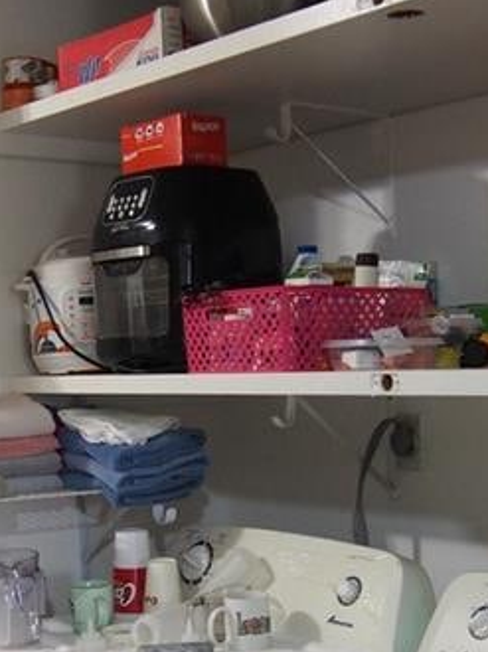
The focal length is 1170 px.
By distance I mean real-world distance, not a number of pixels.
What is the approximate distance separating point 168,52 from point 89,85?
16 cm

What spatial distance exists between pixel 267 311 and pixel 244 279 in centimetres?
27

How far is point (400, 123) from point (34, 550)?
1.11 m

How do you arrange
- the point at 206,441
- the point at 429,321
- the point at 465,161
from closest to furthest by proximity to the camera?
the point at 429,321 → the point at 465,161 → the point at 206,441

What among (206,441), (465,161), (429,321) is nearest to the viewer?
(429,321)

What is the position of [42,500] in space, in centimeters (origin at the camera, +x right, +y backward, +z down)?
(-42, -239, 36)

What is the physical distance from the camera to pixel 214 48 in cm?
196

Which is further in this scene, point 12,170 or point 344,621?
point 12,170

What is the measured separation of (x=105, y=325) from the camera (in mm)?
2228

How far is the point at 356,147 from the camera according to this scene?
241 cm

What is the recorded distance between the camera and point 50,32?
2.58 metres

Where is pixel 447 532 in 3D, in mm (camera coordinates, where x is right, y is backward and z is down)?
(383, -2206, 389)

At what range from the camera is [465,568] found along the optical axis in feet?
7.12

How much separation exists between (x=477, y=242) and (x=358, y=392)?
0.55 meters

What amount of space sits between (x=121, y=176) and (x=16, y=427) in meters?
0.53

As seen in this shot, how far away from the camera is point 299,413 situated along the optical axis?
8.14 feet

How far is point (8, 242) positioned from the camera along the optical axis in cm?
248

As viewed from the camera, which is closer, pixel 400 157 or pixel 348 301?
pixel 348 301

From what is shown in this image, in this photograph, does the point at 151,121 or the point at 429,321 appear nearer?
the point at 429,321

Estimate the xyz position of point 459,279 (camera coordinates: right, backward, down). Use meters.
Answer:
(0.40, -2.21, -0.08)

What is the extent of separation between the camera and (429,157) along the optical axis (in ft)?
7.45

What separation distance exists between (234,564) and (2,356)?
0.68m

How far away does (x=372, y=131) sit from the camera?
2.38m
